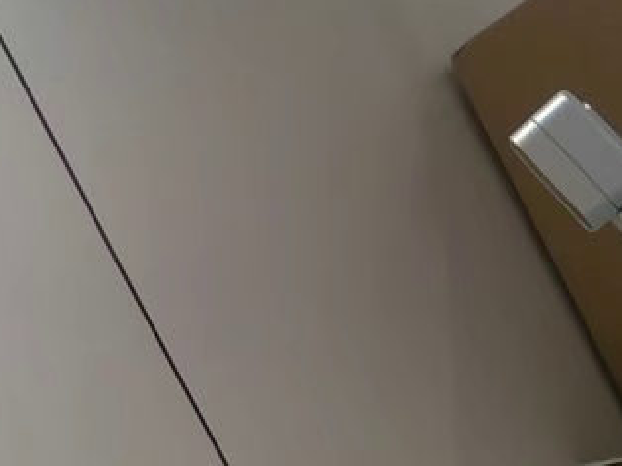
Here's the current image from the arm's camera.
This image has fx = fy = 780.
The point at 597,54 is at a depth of 0.90 metres.
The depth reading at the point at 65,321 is 0.56 metres.
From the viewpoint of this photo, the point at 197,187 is 0.68 metres away.
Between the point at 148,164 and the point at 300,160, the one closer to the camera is the point at 148,164.
